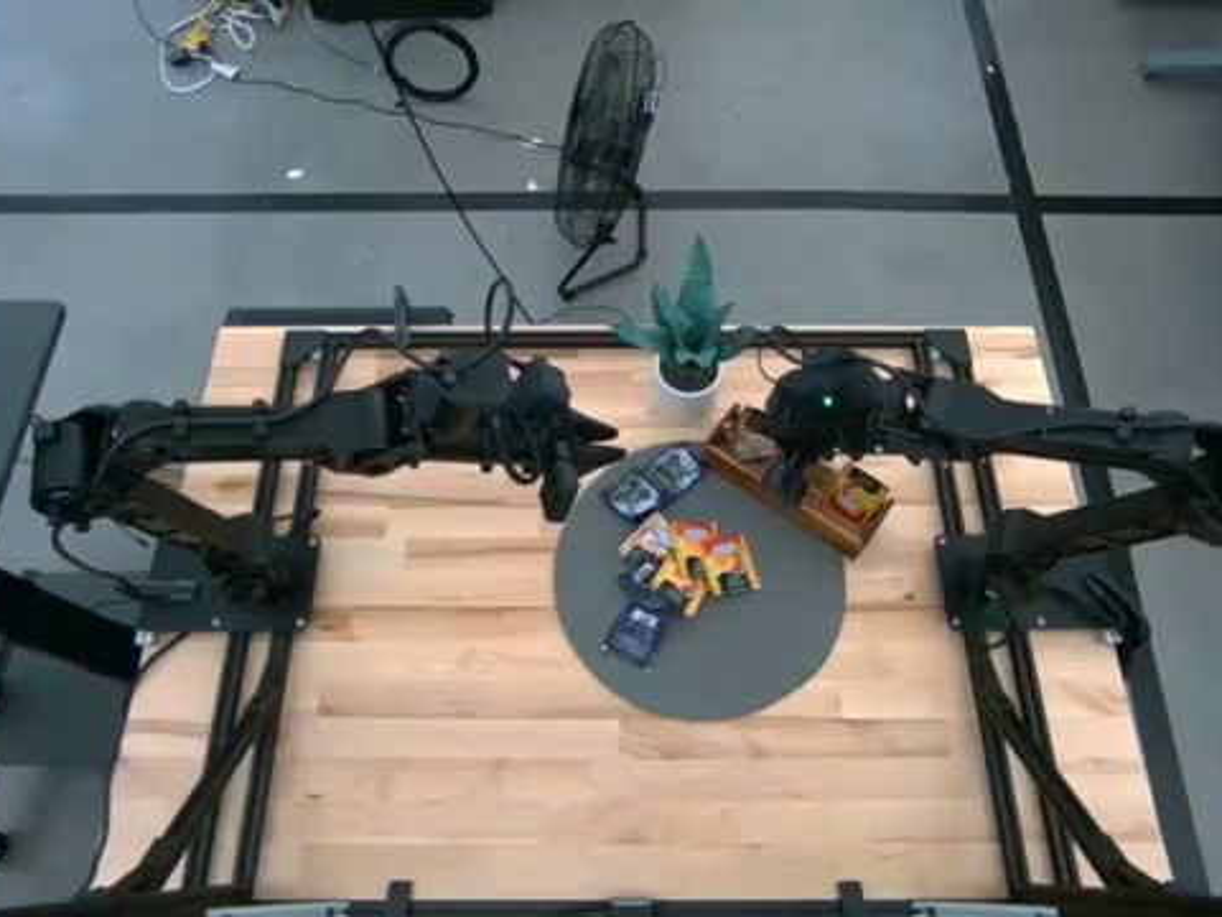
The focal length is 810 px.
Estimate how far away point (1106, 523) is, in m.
0.797
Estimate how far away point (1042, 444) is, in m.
0.727
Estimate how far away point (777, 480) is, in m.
0.888
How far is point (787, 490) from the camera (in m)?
0.895
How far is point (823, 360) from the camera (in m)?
0.812
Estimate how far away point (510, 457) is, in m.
0.784
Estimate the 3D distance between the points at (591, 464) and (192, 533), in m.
0.407
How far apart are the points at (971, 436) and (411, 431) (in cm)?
50.9
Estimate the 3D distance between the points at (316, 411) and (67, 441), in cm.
20.2
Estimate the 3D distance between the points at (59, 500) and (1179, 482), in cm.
93.0
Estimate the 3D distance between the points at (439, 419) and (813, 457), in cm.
44.0
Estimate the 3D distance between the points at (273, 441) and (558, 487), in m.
0.248
